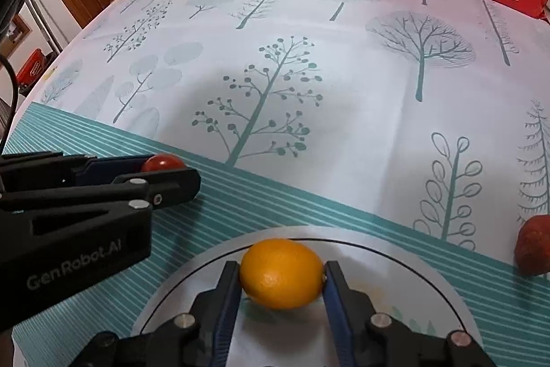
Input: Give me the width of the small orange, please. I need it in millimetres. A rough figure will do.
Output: Approximately 35 millimeters.
